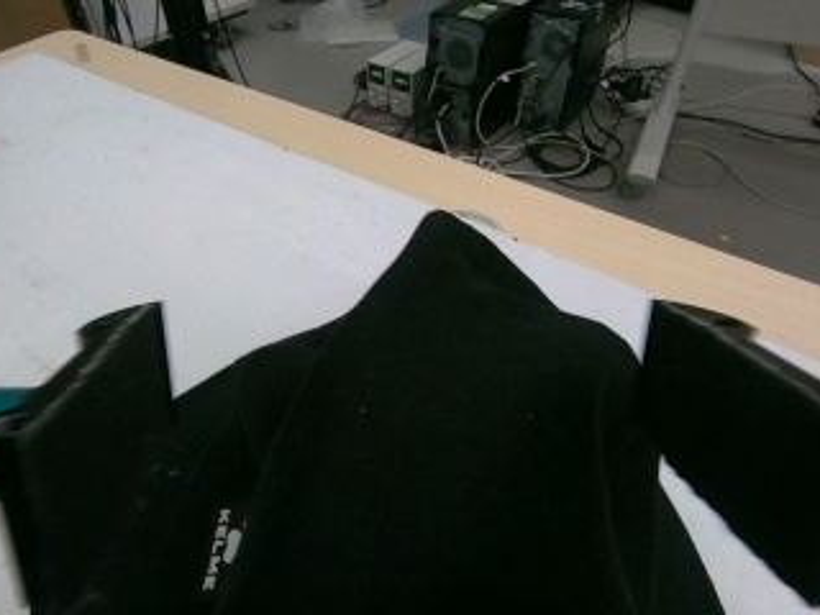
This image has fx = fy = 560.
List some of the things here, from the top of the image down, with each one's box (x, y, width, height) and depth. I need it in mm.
- black computer tower: [520, 0, 100, 131], 1500 mm
- black computer tower: [420, 0, 108, 144], 1457 mm
- white power supply box: [390, 46, 38, 72], 1717 mm

